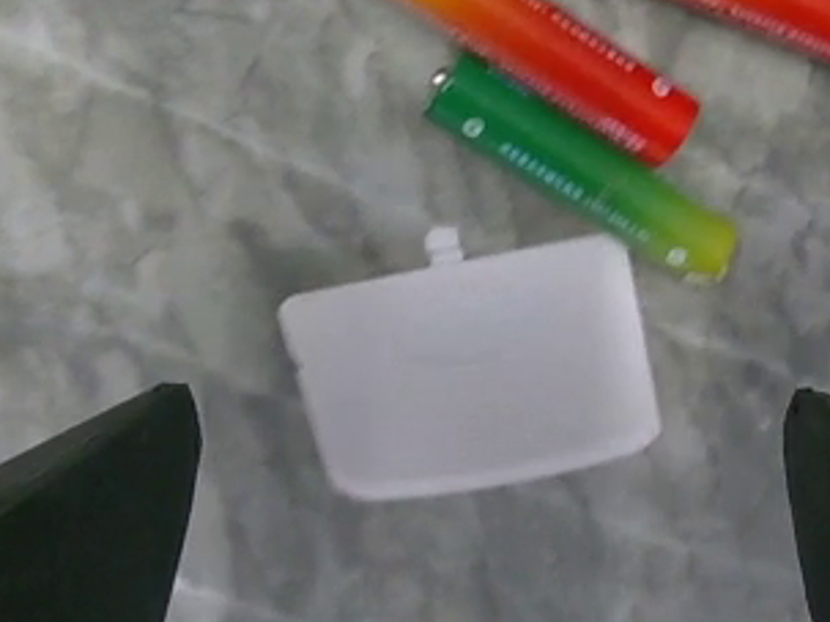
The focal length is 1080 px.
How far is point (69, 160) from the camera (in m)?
0.144
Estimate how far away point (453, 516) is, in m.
0.168
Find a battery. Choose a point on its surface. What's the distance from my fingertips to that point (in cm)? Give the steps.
Where the fingertips would meet: pixel (482, 421), depth ≈ 14.9 cm
Battery: pixel (480, 102), depth ≈ 13.1 cm
Forward = object depth − fingertip depth = 13.1 − 14.9 = -1.8 cm
Right of the fingertips ≈ 0.0 cm
Down from the fingertips ≈ -4.1 cm
Distance = √(forward² + right² + down²) = √((-1.8)² + 0.0² + (-4.1)²) = 4.5 cm
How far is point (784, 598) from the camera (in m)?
0.176
